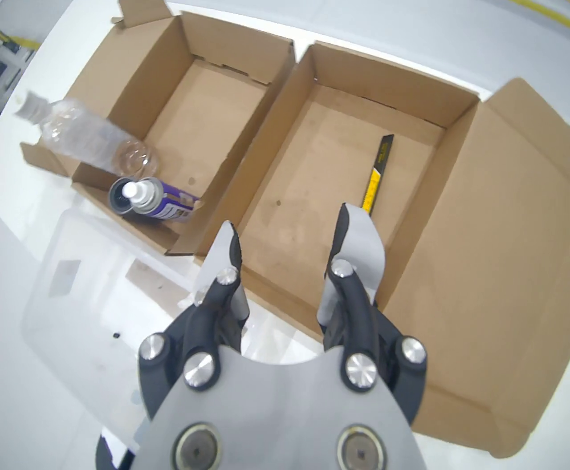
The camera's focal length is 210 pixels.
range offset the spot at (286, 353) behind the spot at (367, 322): 0.212 meters
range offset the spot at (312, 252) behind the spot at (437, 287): 0.082 meters
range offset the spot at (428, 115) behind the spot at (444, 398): 0.073 meters
